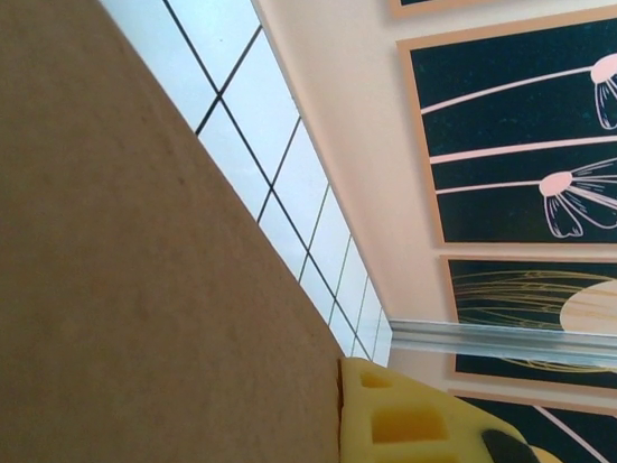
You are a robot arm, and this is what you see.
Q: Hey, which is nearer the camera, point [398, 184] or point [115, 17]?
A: Point [115, 17].
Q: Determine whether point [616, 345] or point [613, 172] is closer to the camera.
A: Point [613, 172].
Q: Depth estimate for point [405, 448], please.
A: 6.1 centimetres.
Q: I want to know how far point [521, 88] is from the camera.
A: 40.7 centimetres.
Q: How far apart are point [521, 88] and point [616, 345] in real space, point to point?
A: 54.1 centimetres.
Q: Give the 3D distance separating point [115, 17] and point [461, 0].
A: 27.2 centimetres.
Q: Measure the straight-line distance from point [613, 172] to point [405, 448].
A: 51.2 centimetres.
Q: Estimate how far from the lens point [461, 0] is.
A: 35.8 centimetres.
